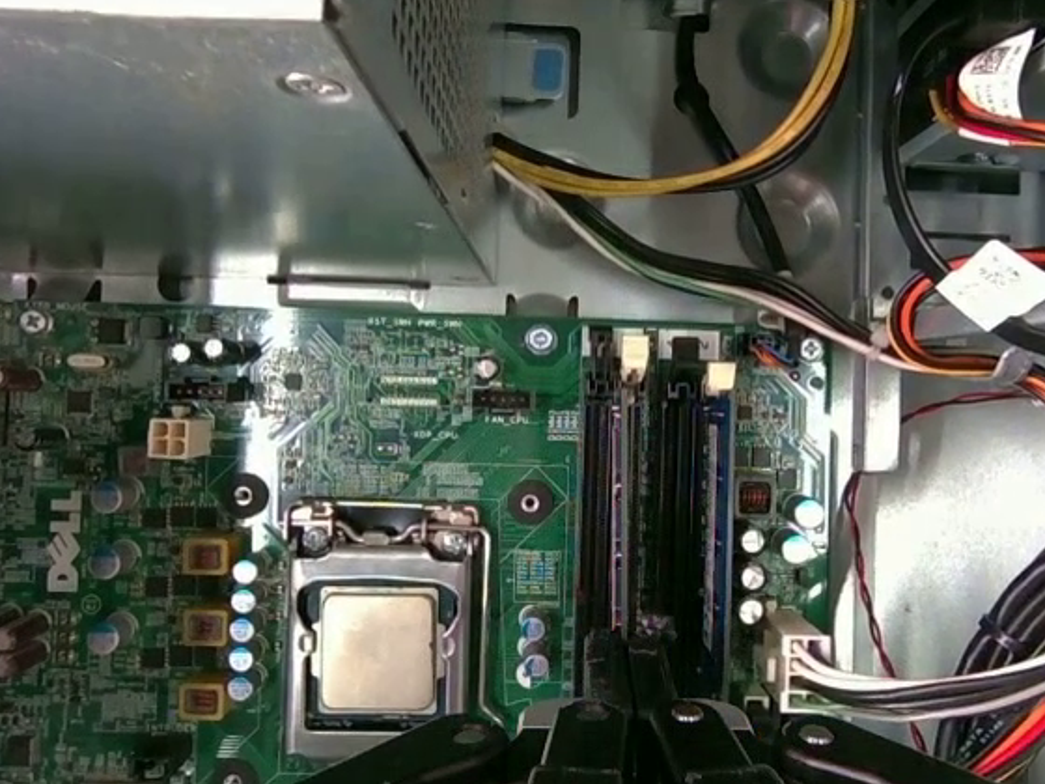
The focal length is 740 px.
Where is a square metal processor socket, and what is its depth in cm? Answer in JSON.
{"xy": [377, 633], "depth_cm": 18.8}
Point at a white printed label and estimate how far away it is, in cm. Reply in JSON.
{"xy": [999, 286], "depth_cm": 12.8}
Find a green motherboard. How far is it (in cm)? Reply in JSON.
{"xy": [174, 450], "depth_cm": 18.2}
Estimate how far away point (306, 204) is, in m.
0.117
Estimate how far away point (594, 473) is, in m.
0.194
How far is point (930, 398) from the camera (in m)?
0.214
